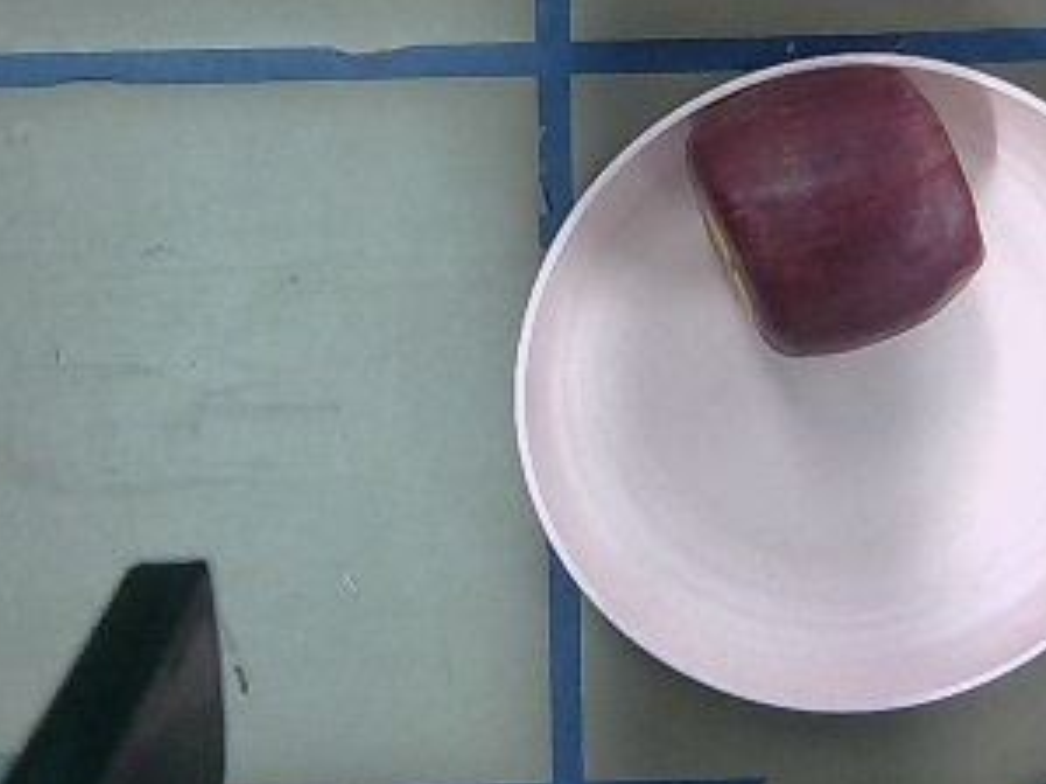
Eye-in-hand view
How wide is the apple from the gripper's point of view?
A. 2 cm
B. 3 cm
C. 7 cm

C.

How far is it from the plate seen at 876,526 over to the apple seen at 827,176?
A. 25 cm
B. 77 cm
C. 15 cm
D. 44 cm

C.

